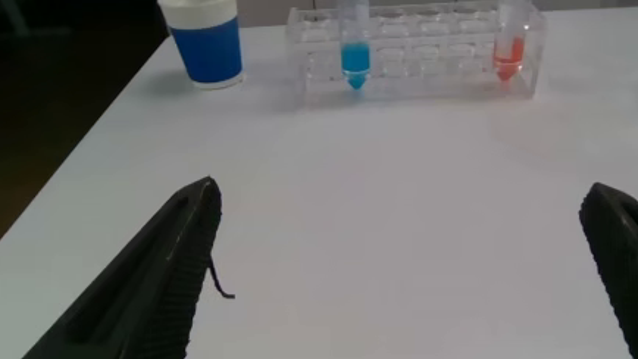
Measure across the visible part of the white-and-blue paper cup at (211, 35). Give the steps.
Real span ≈ 6.5 cm
Opposite edges: (174, 39), (238, 33)
Apparent span = √((238 - 174)² + (39 - 33)²) = 64 px
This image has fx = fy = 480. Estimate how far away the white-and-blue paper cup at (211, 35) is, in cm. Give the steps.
Distance = focal length · real span / apparent span = 480 · 6.5 / 64 = 48.8 cm
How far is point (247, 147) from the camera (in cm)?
42.1
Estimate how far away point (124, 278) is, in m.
0.084
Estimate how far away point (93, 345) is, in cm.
7.2
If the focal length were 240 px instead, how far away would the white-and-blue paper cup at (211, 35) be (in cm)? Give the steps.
Distance = focal length · real span / apparent span = 240 · 6.5 / 64 = 24.4 cm
